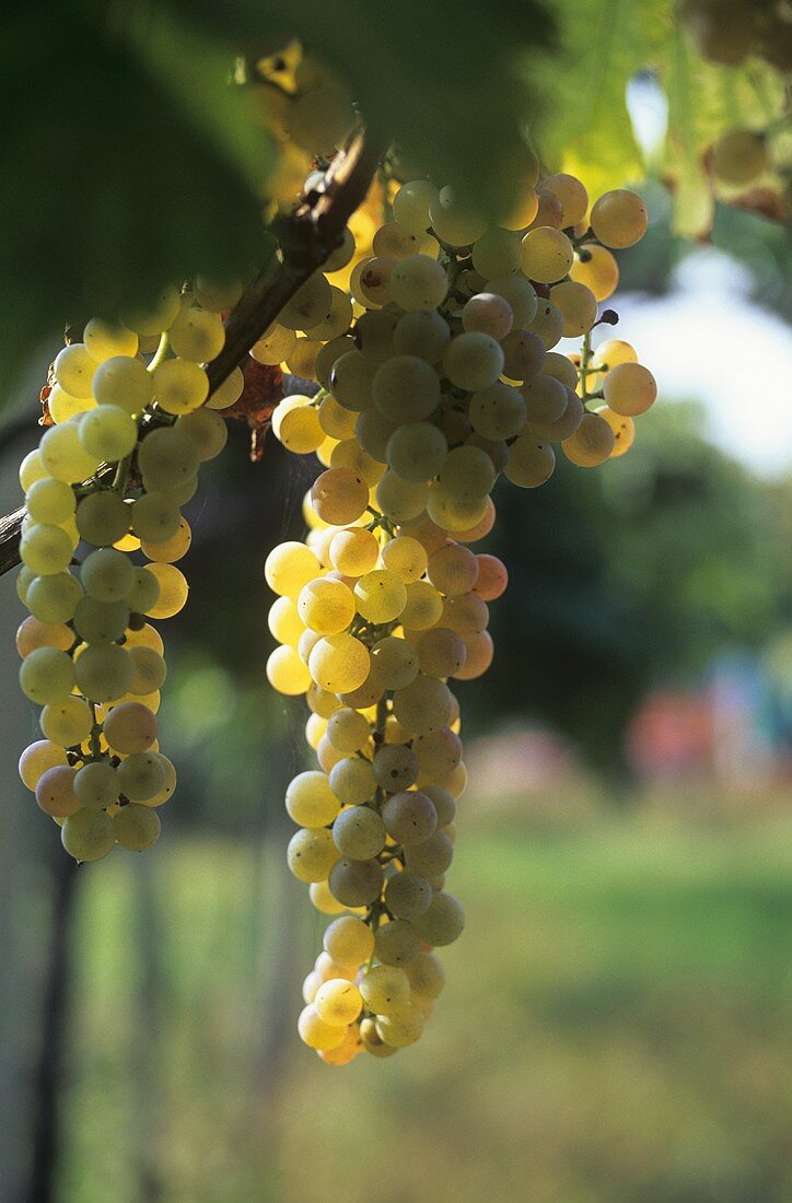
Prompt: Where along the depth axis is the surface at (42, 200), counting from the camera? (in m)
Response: 0.418 metres

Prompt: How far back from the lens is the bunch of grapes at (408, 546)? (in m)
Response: 0.472 metres

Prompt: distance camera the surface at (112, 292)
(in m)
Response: 0.421 metres

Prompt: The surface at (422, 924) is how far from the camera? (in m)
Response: 0.479 metres

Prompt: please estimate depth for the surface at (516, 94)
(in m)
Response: 0.415 metres

